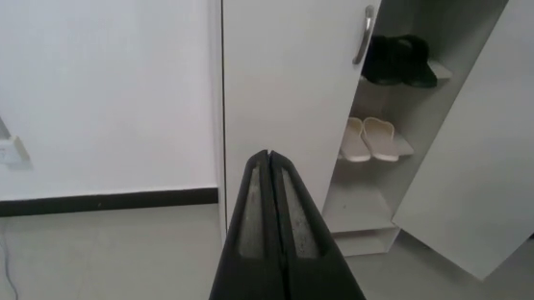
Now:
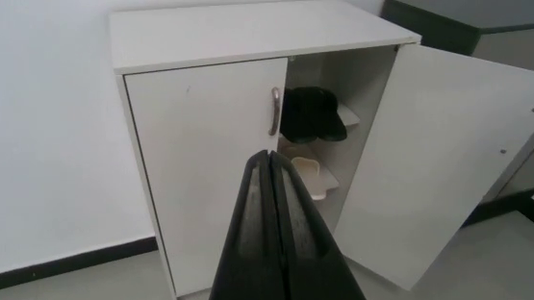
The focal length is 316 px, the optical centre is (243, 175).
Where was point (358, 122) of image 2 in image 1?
[450, 77]
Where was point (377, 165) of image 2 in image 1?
[465, 126]
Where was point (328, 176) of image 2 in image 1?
[402, 142]
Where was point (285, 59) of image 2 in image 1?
out of view
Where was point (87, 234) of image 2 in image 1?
[151, 173]
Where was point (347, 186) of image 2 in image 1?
[422, 155]
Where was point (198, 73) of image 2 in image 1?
out of view
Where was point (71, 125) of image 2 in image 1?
[157, 55]
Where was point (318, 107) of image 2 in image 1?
[406, 57]
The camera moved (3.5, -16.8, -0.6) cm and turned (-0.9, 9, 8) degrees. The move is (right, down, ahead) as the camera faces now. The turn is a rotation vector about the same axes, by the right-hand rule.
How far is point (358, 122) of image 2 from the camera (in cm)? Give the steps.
Match in image 1: (450, 77)
Lens distortion: small
With the camera's turn undone = (450, 77) rotated by (0.9, -9, -8) degrees = (372, 57)
Parallax in y = 57 - 122 = -65 px
Pixels from centre = 57 - 175 = -118 px
Depth = (focal length · move down - pixels from centre · move ahead) / parallax = (316 · (-16.8) - (-118) · (-0.6)) / (-65) = (-5308.8 - 70.8) / (-65) = -5379.6 / (-65) = 82.8 cm
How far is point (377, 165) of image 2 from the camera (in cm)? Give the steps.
Match in image 1: (465, 126)
Lens distortion: small
With the camera's turn undone = (465, 126) rotated by (0.9, -9, -8) degrees = (390, 101)
Parallax in y = 101 - 165 = -64 px
Pixels from centre = 101 - 175 = -74 px
Depth = (focal length · move down - pixels from centre · move ahead) / parallax = (316 · (-16.8) - (-74) · (-0.6)) / (-64) = (-5308.8 - 44.4) / (-64) = -5353.2 / (-64) = 83.6 cm
